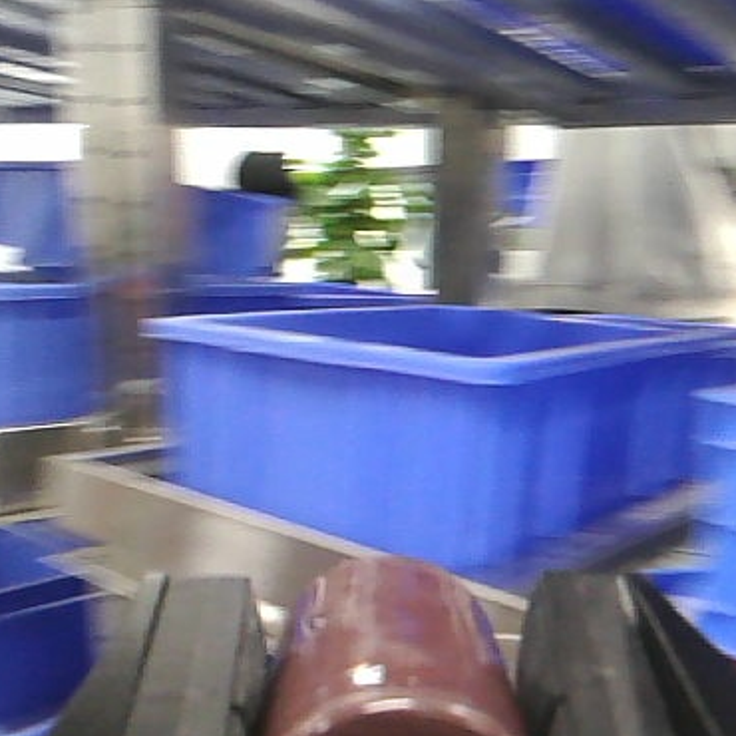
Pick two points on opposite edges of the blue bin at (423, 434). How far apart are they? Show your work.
True size ≈ 42.5 cm
Endpoints: (166, 404), (642, 461)
Size in pixels = √((642 - 166)² + (461 - 404)²) = 479 px
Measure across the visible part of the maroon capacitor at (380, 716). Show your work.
True size ≈ 2.5 cm
Endpoints: (265, 730), (514, 702)
Size in pixels = √((514 - 265)² + (730 - 702)²) = 251 px
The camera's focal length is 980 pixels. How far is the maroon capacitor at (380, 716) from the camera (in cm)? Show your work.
Distance = focal length × true size / size in pixels = 980 × 2.5 / 251 = 9.8 cm
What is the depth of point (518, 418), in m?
0.688
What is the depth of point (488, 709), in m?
0.096
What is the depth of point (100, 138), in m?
1.009
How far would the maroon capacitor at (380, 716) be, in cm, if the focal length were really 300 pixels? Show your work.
Distance = focal length × true size / size in pixels = 300 × 2.5 / 251 = 3.0 cm
